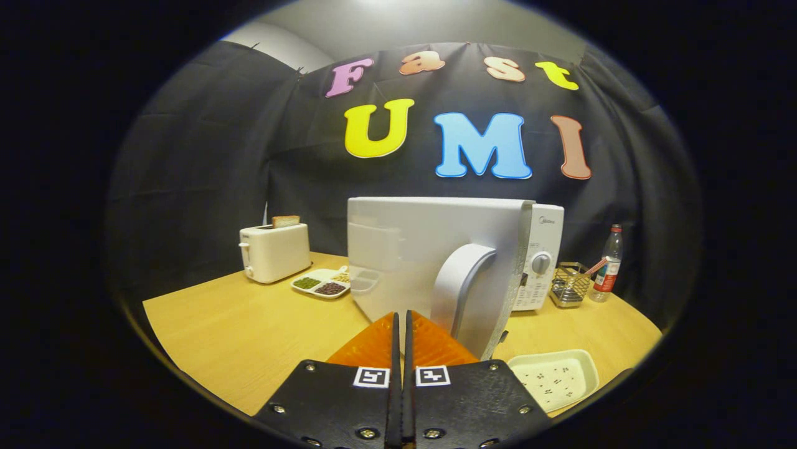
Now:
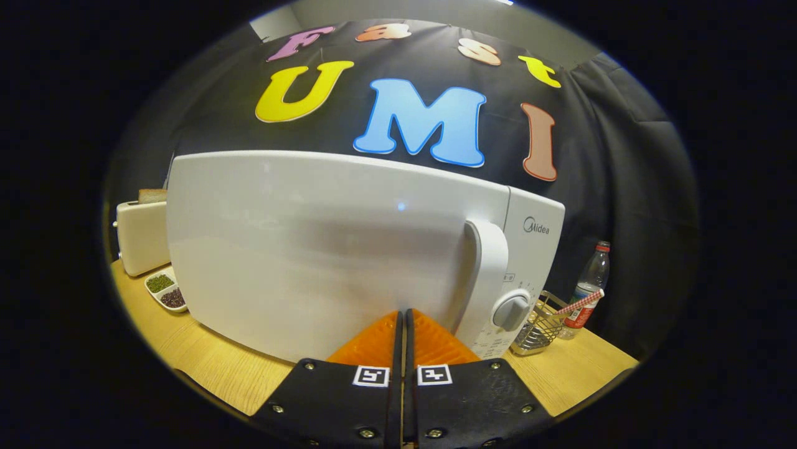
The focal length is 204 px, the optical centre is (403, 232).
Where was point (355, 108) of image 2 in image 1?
[429, 141]
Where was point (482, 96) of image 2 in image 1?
[520, 118]
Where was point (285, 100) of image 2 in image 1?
[370, 137]
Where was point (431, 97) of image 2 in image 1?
[483, 126]
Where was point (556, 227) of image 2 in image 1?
[559, 221]
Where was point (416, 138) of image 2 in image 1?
[479, 162]
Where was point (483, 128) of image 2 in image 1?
[526, 145]
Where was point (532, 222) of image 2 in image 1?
[543, 219]
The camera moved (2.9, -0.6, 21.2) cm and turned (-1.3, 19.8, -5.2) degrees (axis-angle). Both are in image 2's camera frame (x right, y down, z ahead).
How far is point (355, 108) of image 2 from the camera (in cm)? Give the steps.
Same point in image 1: (429, 141)
Lens distortion: too large to triangulate
Depth ≈ 43.0 cm
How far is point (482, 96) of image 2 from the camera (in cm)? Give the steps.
Same point in image 1: (520, 118)
Lens distortion: too large to triangulate
Depth ≈ 44.2 cm
